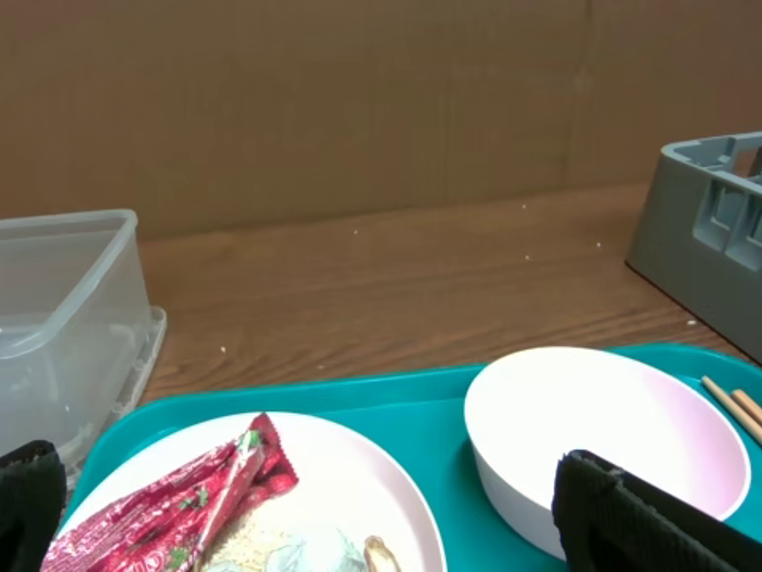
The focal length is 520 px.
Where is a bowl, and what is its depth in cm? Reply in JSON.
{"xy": [558, 399], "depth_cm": 29.4}
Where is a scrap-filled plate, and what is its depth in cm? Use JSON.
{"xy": [353, 501], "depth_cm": 27.0}
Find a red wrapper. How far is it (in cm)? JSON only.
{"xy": [148, 534], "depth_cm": 23.2}
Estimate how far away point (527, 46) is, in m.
0.533
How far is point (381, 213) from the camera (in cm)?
60.9
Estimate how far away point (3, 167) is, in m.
0.555
